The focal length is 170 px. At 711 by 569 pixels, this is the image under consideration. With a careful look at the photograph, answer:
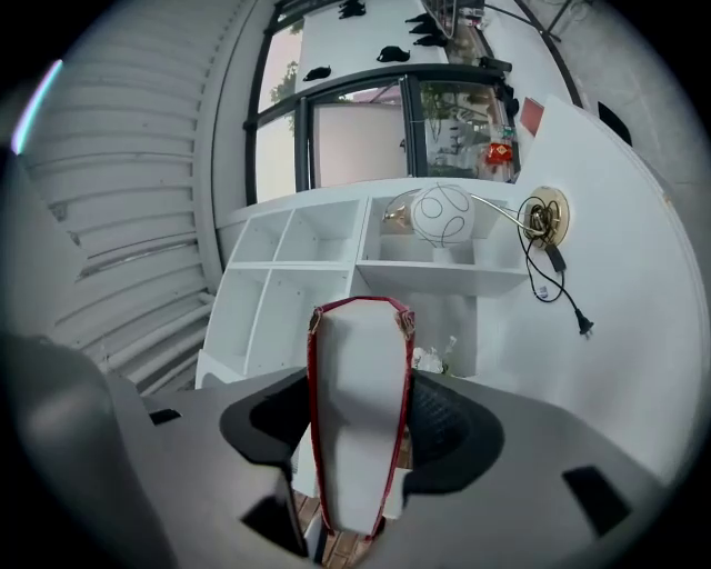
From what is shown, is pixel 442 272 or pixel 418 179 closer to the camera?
pixel 442 272

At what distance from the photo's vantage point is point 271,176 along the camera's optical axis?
4.616 feet

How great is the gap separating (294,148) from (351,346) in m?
1.641

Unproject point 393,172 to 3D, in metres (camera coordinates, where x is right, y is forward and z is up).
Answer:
(0.286, 1.191, 0.898)

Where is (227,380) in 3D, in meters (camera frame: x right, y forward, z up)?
(-0.470, 0.462, -0.346)

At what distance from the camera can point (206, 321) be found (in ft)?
3.959

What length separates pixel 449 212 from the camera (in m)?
0.264

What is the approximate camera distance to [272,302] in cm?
60.2

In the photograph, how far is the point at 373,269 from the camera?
0.512 metres

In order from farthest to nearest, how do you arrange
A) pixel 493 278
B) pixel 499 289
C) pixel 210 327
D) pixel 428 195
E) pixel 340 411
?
pixel 210 327, pixel 499 289, pixel 493 278, pixel 428 195, pixel 340 411

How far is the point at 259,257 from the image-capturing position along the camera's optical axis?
851 mm

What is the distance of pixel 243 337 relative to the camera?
757mm

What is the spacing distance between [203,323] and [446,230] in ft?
6.035

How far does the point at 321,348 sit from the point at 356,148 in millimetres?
1622

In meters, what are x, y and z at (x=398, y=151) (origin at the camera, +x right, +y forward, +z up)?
(0.323, 1.129, 1.071)

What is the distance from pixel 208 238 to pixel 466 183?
195.3 cm

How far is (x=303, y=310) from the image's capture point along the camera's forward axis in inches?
30.67

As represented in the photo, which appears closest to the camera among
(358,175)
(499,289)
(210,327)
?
(499,289)

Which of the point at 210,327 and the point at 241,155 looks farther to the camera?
the point at 241,155

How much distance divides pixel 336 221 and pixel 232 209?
1383 mm

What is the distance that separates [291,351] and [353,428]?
0.732m

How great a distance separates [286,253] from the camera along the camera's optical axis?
2.167ft

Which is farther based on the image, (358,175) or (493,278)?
(358,175)
